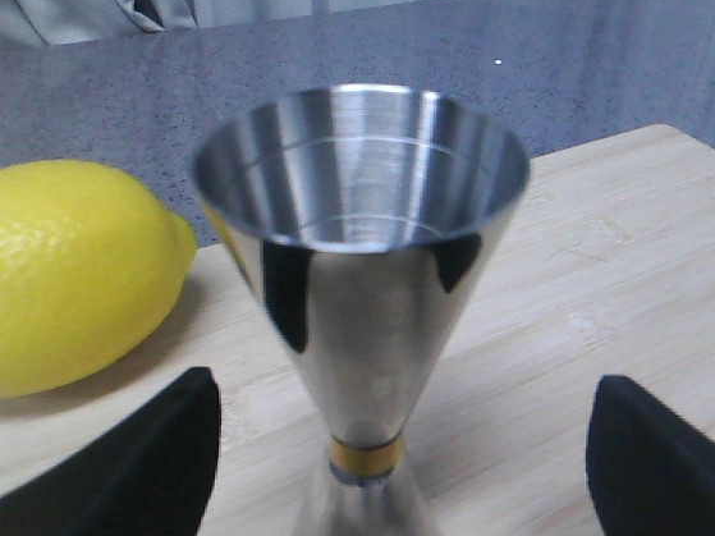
If a sheet slid horizontally across the camera's lens and covered the jigger at (360, 202) before the lemon at (95, 255), which side did it come in from, right or left?
Right.
If a divider is placed between the jigger at (360, 202) and the lemon at (95, 255), on which side of it in the image does the jigger at (360, 202) end up, left or right?
Right.
To stretch a string straight from the camera to one object, which needs the longer string, the lemon at (95, 255) or the jigger at (360, 202)?
The lemon.
In the OpenGL convention, where the camera looks down the negative z axis, which object has a z value nearer to zero, the lemon at (95, 255) or the jigger at (360, 202)?
The jigger.
